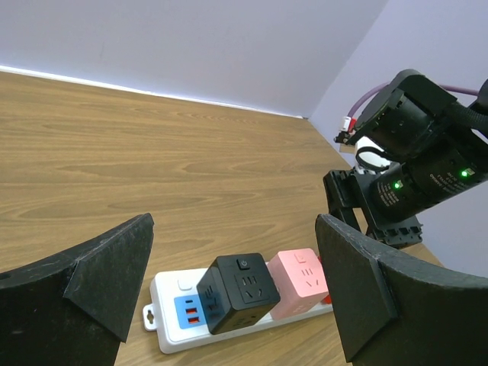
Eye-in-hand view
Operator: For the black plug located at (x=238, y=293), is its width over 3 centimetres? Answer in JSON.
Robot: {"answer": true}
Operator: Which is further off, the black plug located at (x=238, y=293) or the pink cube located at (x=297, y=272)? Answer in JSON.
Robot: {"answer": "pink cube"}
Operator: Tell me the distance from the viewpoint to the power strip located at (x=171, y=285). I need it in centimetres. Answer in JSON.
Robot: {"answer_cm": 32.5}
